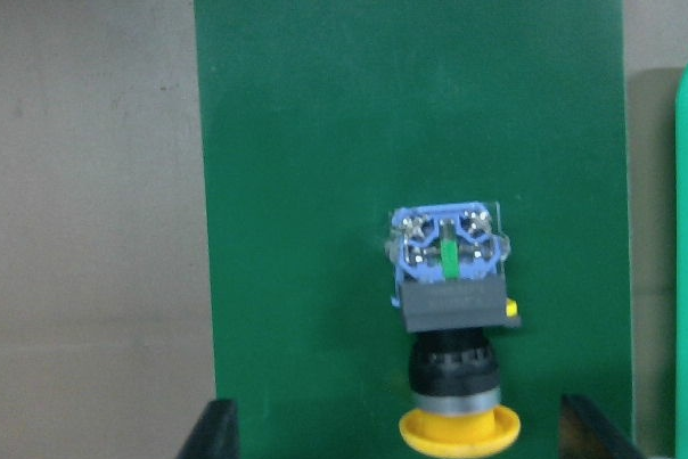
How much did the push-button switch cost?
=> The photo can't show what the switch cost.
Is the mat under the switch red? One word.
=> No
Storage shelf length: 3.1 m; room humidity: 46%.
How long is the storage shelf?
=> The storage shelf is 3.1 m long.
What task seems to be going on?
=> A gripper seems to be positioned to pick up a push-button switch from a green mat.
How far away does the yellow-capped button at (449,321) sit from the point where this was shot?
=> Its depth is about 16.5 cm.
